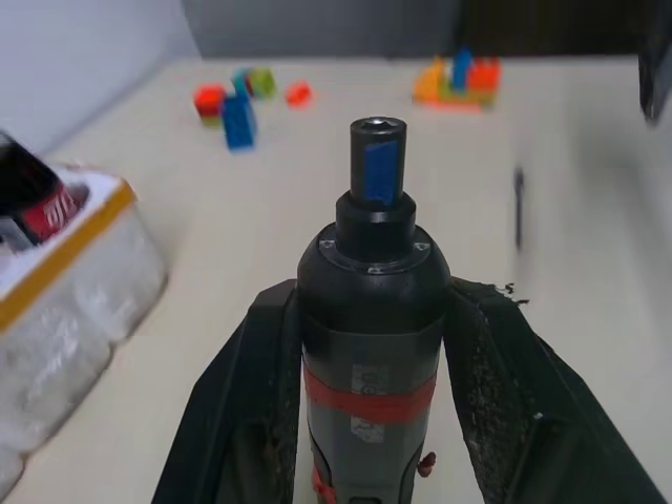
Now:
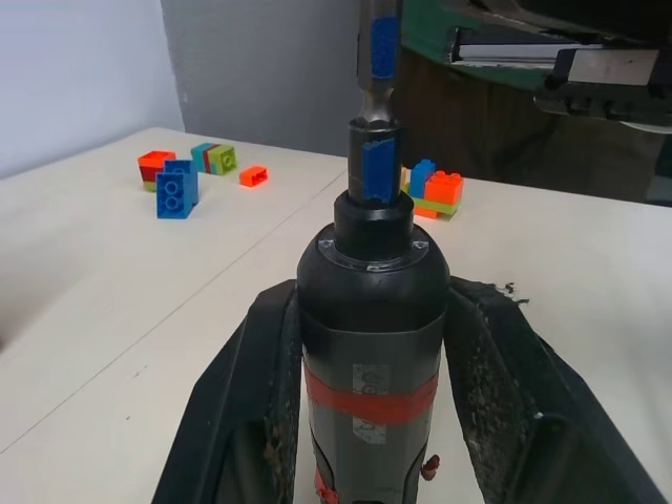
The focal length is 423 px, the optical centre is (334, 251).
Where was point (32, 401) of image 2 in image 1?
[215, 304]
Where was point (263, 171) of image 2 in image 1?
[304, 86]
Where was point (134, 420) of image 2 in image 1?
hidden
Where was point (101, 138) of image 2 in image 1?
[134, 82]
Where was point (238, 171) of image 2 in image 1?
[281, 91]
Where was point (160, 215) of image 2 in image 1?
[231, 148]
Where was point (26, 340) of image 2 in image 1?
[184, 265]
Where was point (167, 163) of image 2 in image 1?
[226, 98]
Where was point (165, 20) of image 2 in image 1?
out of view
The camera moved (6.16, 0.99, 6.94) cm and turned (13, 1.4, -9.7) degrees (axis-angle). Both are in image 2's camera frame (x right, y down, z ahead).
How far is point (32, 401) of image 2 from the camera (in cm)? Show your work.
Same point in image 1: (215, 304)
Lens distortion: small
Without the rotation = (215, 304) rotated by (-13, -1.4, 9.7) degrees = (181, 383)
Shift in x = 181 - 32 = 149 px
Pixels from centre = 181 - 334 = -153 px
Depth = (focal length × move right - pixels from centre × move ahead) / shift = (423 × 6.16 - (-153) × 6.94) / 149 = (2605.68 - (-1061.82)) / 149 = 3667.5 / 149 = 24.6 cm
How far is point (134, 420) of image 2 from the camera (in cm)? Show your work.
Same point in image 1: hidden, so can't triangulate
Estimated depth ≈ 22.7 cm
